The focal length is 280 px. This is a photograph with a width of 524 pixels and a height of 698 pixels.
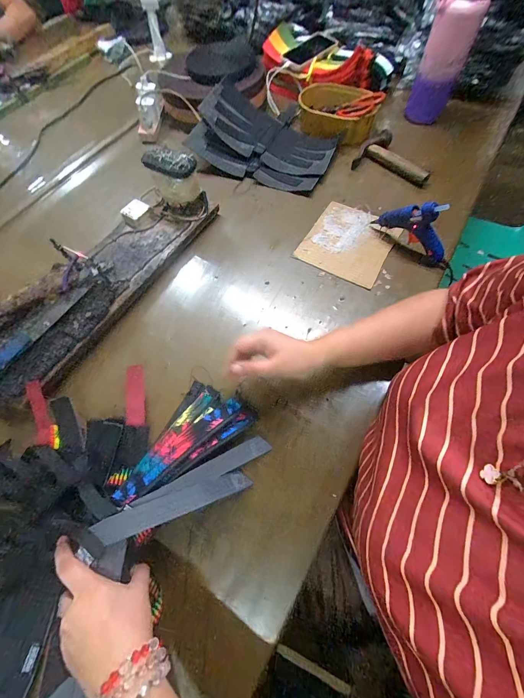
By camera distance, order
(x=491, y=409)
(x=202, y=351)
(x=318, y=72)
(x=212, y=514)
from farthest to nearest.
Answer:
(x=318, y=72) → (x=202, y=351) → (x=212, y=514) → (x=491, y=409)

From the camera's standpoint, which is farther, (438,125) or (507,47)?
(438,125)

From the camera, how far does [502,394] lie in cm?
20.5

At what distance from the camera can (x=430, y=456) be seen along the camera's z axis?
8.88 inches

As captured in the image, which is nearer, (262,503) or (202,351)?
(262,503)

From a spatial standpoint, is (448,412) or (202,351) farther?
(202,351)

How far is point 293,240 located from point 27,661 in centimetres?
68.6

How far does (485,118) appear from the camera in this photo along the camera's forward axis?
0.803m

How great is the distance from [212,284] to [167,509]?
372 mm

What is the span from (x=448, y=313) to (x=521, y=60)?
79.2cm

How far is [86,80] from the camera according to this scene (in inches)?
35.41

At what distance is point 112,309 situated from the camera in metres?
0.479

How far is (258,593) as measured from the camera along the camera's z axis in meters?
0.341

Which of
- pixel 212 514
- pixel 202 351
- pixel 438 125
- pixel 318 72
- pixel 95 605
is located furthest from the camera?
pixel 438 125

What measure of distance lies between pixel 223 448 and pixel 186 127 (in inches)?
30.77

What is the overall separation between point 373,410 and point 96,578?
38.1cm

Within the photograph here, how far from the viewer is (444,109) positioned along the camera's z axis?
28.35 inches

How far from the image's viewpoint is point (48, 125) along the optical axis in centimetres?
94.9

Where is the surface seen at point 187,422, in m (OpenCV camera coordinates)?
(-0.106, 0.105, 0.409)

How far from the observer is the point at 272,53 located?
2.367 feet

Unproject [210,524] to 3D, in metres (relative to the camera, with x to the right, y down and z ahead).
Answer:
(-0.068, 0.231, 0.374)

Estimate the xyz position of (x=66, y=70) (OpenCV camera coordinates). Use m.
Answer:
(-0.594, -0.845, 0.863)

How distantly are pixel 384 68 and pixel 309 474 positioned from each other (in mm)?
954
